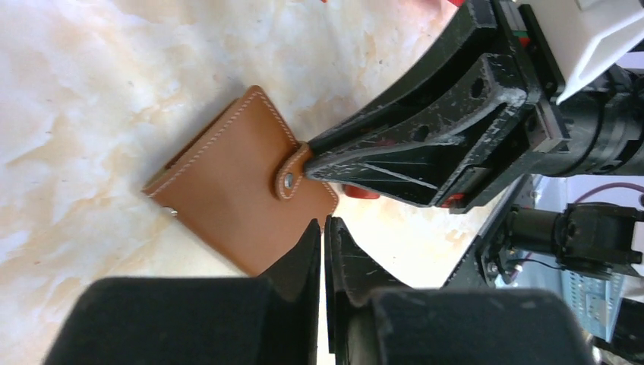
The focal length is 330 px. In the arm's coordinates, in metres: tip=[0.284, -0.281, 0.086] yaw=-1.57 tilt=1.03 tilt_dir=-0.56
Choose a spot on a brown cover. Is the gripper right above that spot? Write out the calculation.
Brown cover: pixel (249, 214)
Spot straight below the gripper: (263, 211)
Error right in the picture ≈ -0.009 m
Error up in the picture ≈ -0.001 m
Picture right, in the arm's axes = (cos(yaw), sin(yaw)) = (cos(-1.57), sin(-1.57)) = (0.001, -1.000)
Picture up, in the arm's axes = (-sin(yaw), cos(yaw)) = (1.000, 0.001)
Move = error right * picture right + error up * picture up = -0.009 * (0.001, -1.000) + (-0.001) * (1.000, 0.001) = (-0.001, 0.009) m
Goal = tip + move = (0.284, -0.281) + (-0.001, 0.009) = (0.283, -0.272) m
Length of the move = sqrt((-0.001)^2 + 0.009^2) = 0.009 m
Lined up (within 0.02 m)? 0.009 < 0.02, so yes
